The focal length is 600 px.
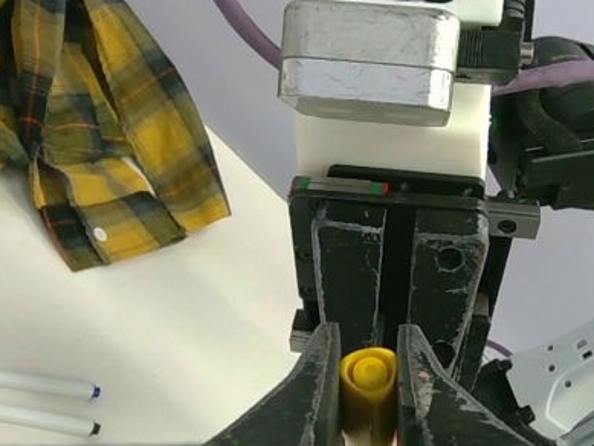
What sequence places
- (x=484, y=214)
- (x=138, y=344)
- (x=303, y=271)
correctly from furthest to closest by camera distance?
(x=138, y=344) → (x=303, y=271) → (x=484, y=214)

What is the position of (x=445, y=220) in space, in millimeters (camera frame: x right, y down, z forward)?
(43, -1, 170)

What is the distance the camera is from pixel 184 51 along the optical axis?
31.66 inches

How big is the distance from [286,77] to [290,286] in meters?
0.51

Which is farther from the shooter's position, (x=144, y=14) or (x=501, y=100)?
(x=144, y=14)

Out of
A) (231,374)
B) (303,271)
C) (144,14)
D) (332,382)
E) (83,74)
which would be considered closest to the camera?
(332,382)

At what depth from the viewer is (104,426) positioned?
1.294 feet

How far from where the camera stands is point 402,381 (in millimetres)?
101

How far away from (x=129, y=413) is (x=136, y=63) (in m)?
0.33

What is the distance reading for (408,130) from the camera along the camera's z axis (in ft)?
0.58

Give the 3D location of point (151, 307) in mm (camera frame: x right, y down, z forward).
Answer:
(-114, 68, 491)

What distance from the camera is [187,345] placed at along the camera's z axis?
0.49 meters

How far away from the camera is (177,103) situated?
1.944 ft

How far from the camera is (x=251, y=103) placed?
801mm

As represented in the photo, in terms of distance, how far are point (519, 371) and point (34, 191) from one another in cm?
40.1

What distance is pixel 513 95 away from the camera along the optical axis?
247mm

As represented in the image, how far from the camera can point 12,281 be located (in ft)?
1.41

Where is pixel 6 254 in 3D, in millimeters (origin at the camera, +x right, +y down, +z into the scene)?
(-199, 22, 441)

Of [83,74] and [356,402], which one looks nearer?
[356,402]

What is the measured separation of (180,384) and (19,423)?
0.396 ft

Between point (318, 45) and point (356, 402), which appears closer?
point (356, 402)

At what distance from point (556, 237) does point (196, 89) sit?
50.9cm

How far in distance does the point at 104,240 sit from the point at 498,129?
0.34 meters
